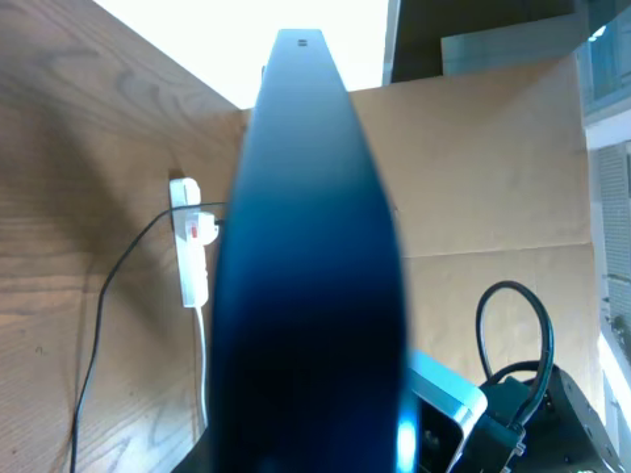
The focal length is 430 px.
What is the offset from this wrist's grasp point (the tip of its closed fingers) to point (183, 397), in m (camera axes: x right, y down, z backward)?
(-0.196, 0.213, -0.545)

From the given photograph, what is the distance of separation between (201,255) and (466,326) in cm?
63.5

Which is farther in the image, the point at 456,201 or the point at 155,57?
the point at 456,201

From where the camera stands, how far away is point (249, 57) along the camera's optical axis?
0.758m

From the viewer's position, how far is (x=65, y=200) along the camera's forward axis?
422 millimetres

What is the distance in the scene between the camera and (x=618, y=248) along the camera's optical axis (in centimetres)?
299.8

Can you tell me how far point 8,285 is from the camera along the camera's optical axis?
0.344m

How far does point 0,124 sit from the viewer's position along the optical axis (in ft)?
1.149

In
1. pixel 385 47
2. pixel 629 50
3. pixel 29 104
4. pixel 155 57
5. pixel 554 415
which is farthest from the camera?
pixel 629 50

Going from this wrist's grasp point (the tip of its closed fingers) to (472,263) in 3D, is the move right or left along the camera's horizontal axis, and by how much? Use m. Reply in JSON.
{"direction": "right", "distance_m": 0.359}

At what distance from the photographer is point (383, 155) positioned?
39.50 inches

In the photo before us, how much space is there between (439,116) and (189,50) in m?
0.564

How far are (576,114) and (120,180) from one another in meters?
0.908

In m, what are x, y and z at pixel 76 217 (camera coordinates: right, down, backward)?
(-0.254, -0.020, -0.438)

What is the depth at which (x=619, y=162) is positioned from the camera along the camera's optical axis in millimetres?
2936

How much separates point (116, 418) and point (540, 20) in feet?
11.430

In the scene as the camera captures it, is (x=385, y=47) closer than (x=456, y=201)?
Yes

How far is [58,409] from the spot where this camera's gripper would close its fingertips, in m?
0.399

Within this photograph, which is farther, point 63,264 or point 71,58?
point 71,58

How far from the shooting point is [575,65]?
3.026 feet

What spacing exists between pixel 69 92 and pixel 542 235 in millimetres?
929

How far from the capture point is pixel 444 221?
986 mm

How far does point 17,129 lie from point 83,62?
144 mm

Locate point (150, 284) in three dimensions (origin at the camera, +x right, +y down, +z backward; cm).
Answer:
(-22.8, 6.6, -57.6)

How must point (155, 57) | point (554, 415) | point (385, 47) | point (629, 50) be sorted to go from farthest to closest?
point (629, 50)
point (385, 47)
point (155, 57)
point (554, 415)

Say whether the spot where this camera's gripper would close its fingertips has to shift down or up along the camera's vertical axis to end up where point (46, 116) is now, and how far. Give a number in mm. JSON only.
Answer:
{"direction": "up", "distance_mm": 153}

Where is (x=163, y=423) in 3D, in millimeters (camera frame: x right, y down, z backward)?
(-210, 259, -575)
